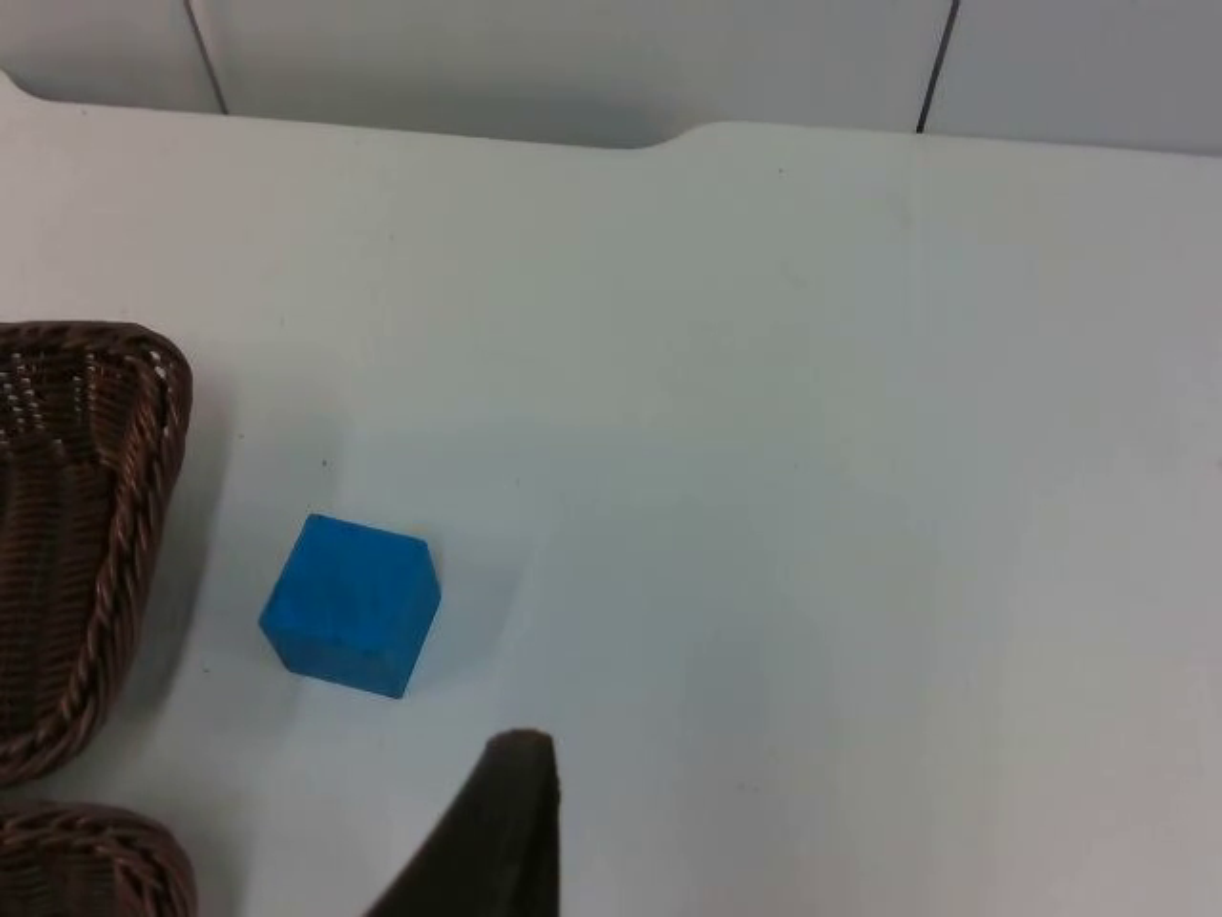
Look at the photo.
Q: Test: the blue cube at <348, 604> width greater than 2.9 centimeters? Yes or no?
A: Yes.
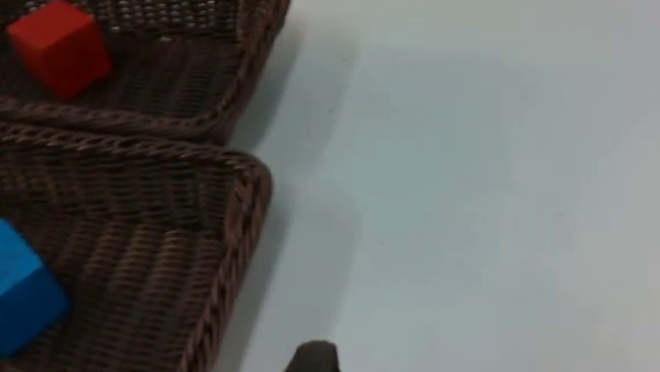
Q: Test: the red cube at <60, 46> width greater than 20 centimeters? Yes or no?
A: No.
